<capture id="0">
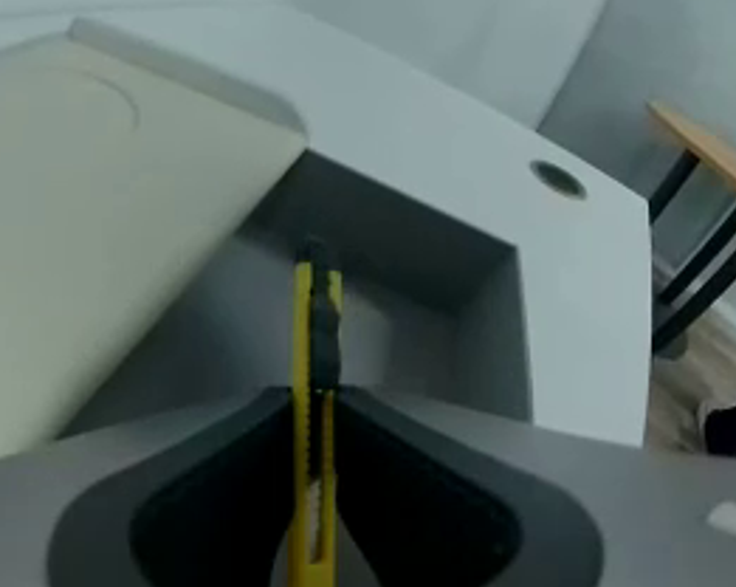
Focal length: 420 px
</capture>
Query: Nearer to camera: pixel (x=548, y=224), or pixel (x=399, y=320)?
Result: That would be pixel (x=399, y=320).
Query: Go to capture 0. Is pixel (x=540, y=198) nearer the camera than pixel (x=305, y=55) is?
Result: Yes
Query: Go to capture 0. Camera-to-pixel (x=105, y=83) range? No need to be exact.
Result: That's 14 cm.
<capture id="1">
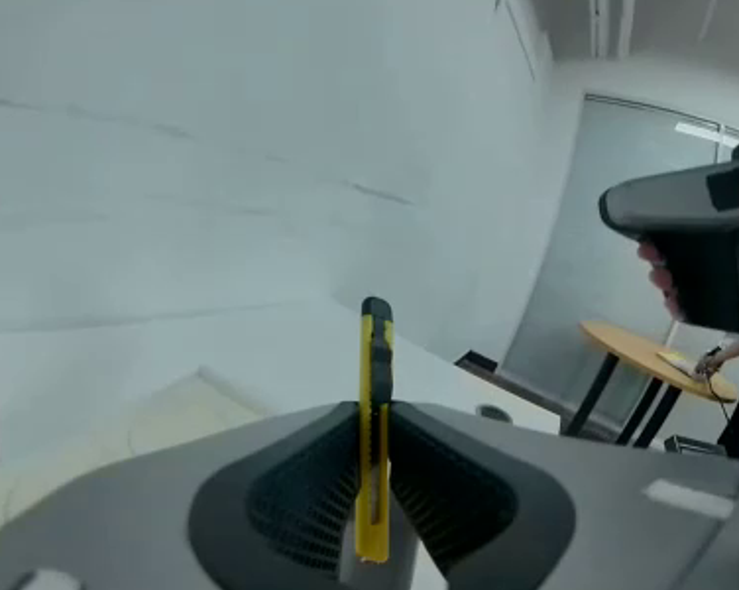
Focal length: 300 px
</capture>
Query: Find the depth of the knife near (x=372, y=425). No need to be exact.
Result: The knife near (x=372, y=425) sits about 11 cm away.
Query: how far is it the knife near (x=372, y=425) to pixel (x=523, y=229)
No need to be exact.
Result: About 230 cm, straight-line.
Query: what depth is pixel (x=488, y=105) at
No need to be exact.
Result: Close to 109 cm.
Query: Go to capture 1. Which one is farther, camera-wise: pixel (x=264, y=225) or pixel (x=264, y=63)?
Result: Probably pixel (x=264, y=225).
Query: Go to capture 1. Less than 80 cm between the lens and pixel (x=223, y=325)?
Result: Yes
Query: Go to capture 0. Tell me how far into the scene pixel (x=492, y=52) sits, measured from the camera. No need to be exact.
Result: About 150 cm.
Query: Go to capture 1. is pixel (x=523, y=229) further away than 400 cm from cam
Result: No
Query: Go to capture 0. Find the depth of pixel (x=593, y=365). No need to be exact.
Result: The depth is 24 cm.
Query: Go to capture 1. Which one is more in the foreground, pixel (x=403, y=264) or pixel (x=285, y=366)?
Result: Pixel (x=285, y=366).
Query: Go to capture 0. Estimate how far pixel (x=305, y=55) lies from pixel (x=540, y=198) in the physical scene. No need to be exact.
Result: They're about 30 cm apart.
